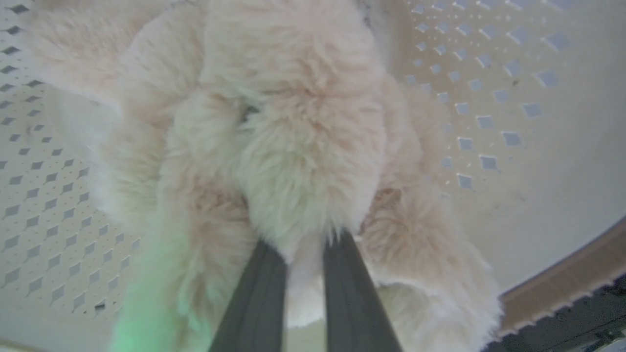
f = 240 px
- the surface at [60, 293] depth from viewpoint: 140 mm.
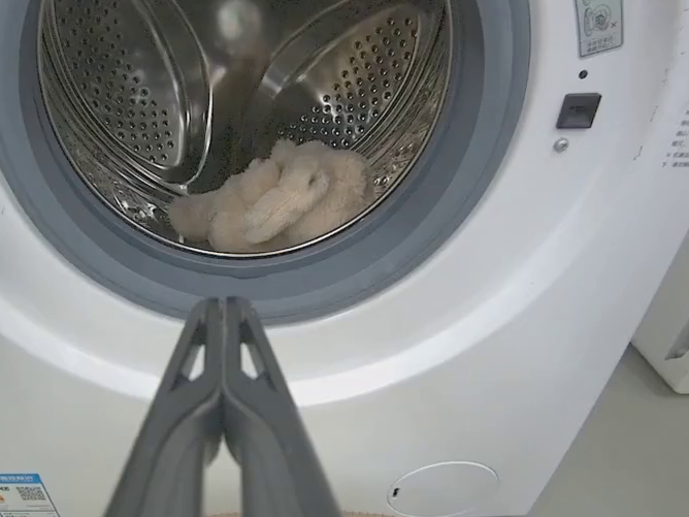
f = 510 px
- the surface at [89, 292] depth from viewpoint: 365 mm.
